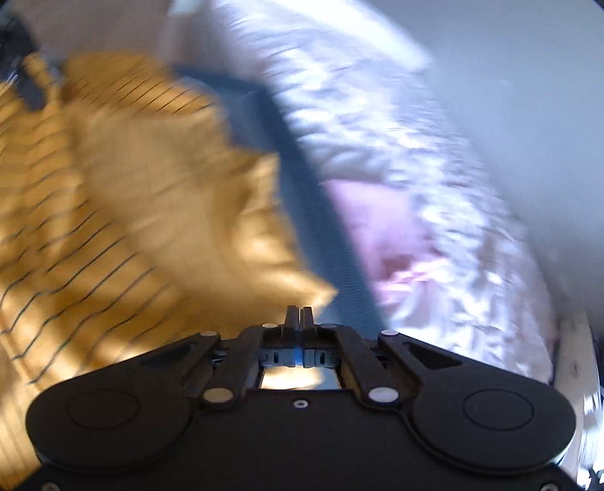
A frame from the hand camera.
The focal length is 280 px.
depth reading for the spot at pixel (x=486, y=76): 53.4 inches
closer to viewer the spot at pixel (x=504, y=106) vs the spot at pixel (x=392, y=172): the spot at pixel (x=392, y=172)
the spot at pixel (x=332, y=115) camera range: 21.8 inches
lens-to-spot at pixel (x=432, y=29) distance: 60.8 inches
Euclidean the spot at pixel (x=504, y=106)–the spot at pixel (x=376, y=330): 77.5 inches
